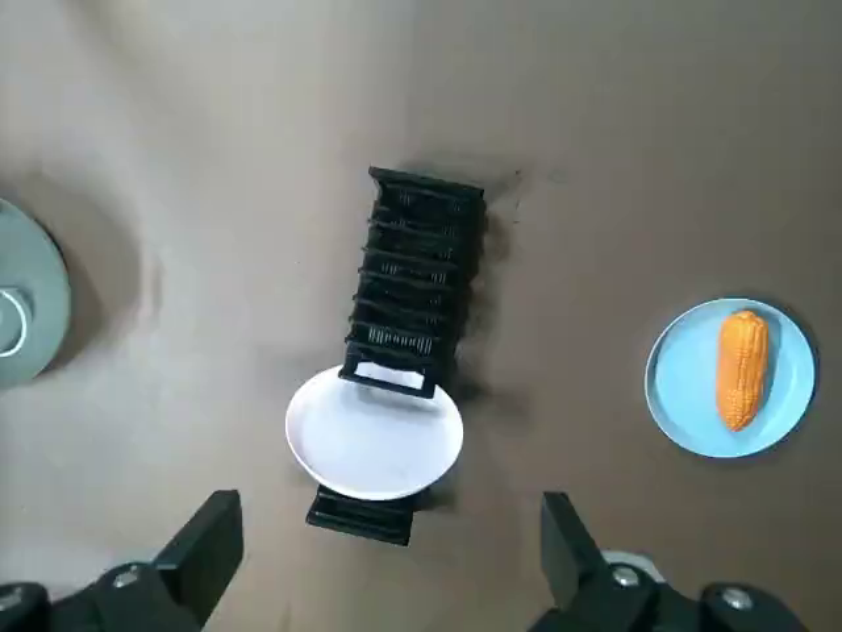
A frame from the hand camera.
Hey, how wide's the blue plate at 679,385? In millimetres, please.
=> About 189 mm.
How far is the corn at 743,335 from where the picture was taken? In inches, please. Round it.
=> About 22 in.
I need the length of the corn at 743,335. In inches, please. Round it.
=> About 5 in.
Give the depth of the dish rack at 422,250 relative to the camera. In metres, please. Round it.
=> About 0.57 m.
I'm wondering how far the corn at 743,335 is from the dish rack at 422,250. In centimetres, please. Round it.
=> About 36 cm.
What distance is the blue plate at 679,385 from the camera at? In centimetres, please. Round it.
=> About 60 cm.
